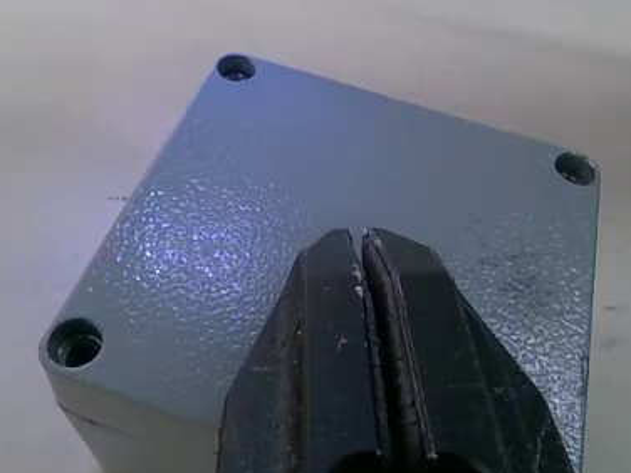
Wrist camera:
* **the spot at (534, 203) distance to camera (inches):** 5
* **the spot at (135, 252) distance to camera (inches):** 4
* **the spot at (390, 192) distance to camera (inches):** 5
* **the spot at (420, 188) distance to camera (inches):** 5
* **the spot at (549, 274) distance to camera (inches):** 4
* **the spot at (2, 317) distance to camera (inches):** 6
* **the spot at (559, 262) range from camera (inches):** 4
